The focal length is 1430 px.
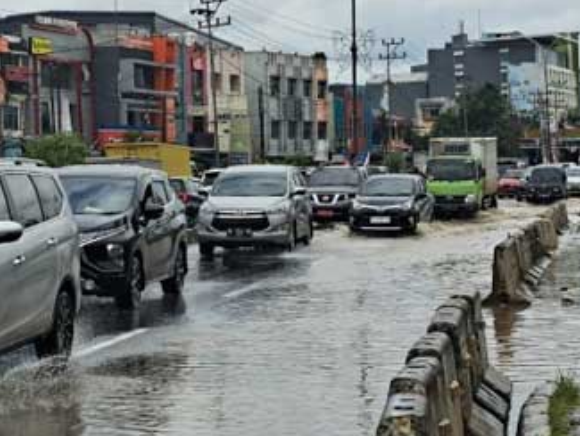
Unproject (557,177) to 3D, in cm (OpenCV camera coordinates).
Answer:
(1147, -173, 6177)

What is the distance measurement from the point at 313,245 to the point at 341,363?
19.0 meters

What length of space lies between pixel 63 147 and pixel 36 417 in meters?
50.8

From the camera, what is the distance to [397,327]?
15774mm

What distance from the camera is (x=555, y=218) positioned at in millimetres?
36900

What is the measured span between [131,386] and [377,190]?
86.9ft

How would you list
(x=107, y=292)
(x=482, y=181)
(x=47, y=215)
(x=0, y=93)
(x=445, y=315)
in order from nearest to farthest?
(x=445, y=315) → (x=47, y=215) → (x=107, y=292) → (x=482, y=181) → (x=0, y=93)

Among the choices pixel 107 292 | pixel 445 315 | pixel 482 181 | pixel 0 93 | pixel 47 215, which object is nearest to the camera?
pixel 445 315

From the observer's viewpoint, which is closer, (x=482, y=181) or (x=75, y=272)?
(x=75, y=272)

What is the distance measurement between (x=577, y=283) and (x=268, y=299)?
18.7ft

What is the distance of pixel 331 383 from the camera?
11.8 metres

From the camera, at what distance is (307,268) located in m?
24.7

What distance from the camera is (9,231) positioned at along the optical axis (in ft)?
34.8

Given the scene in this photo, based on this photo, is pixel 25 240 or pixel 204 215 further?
pixel 204 215

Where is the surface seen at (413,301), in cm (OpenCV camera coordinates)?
(162, 109, 1904)

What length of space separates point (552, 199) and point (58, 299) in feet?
171

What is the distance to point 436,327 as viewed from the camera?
391 inches

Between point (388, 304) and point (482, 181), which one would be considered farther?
point (482, 181)

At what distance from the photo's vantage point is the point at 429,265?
25.8 meters

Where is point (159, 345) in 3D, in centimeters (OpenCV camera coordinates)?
(-128, 125, 1413)

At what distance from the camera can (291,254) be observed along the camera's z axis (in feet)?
93.6

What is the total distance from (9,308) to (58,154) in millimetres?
48929

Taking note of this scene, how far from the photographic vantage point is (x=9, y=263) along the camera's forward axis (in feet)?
36.5
